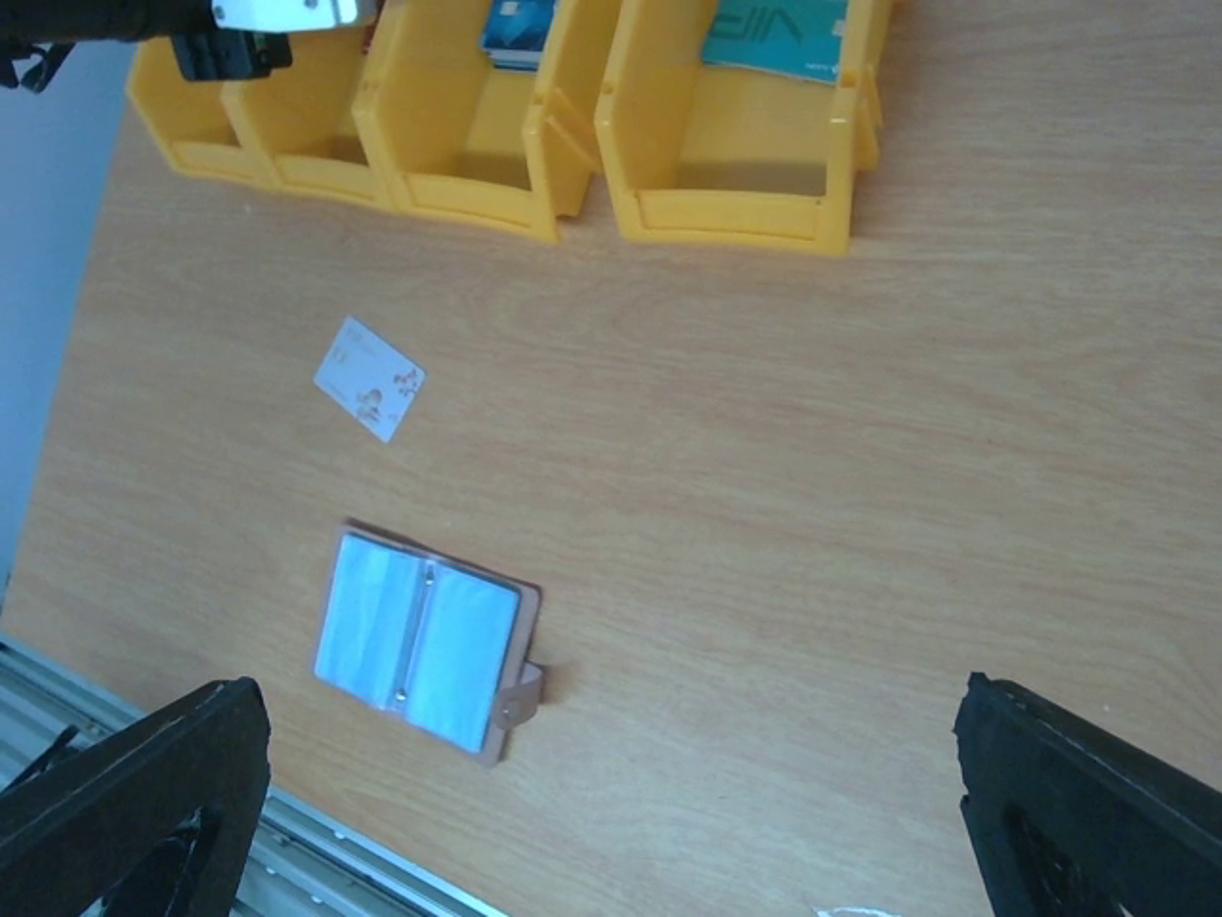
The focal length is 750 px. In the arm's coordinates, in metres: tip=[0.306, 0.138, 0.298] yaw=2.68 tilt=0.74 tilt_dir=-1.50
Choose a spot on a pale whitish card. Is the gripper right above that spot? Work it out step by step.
Pale whitish card: at (375, 383)
Going straight down, the gripper lands at: (869, 618)
Gap right in the picture ≈ -0.305 m
Gap up in the picture ≈ 0.146 m
Picture right, in the arm's axes = (cos(yaw), sin(yaw)) = (cos(2.68), sin(2.68)) = (-0.895, 0.445)
Picture up, in the arm's axes = (-sin(yaw), cos(yaw)) = (-0.445, -0.895)
Move = gap right × picture right + gap up × picture up = -0.305 × (-0.895, 0.445) + 0.146 × (-0.445, -0.895) = (0.208, -0.266) m
Goal = tip + move = (0.306, 0.138) + (0.208, -0.266) = (0.514, -0.128) m
Length of the move = √(0.208² + (-0.266)²) = 0.338 m
Lined up (within 0.02 m)? 0.338 ≥ 0.02, so no
